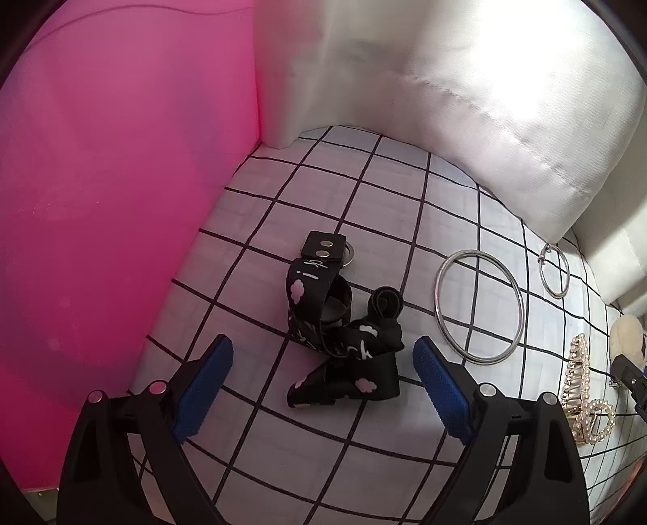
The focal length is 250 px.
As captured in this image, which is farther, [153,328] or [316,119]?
[316,119]

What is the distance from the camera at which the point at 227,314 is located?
125 millimetres

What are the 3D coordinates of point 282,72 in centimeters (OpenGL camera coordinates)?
(-2.8, 13.9, -13.1)

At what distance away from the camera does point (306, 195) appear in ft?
0.53

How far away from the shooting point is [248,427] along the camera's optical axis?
99mm

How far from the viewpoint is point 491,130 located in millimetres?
124

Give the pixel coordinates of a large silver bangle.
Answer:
[479,307]

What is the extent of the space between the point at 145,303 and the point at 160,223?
44 mm

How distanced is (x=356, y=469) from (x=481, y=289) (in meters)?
0.12

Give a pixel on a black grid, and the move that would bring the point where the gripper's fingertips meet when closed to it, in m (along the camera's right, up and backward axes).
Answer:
[364, 194], offset (0.028, 0.087, -0.032)

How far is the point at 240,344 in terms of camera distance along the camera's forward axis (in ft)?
0.39

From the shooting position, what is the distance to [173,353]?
0.11 meters

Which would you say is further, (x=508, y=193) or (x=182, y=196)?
(x=508, y=193)

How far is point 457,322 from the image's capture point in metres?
0.12

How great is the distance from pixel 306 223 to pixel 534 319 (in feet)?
0.55

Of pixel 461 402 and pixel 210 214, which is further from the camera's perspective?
pixel 210 214

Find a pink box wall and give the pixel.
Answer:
(101, 202)

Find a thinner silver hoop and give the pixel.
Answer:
[554,273]

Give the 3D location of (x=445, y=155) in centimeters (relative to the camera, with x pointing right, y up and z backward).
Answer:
(10.6, 10.0, -18.0)

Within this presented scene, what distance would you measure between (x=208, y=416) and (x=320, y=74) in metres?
0.23

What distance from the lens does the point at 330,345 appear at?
0.321ft
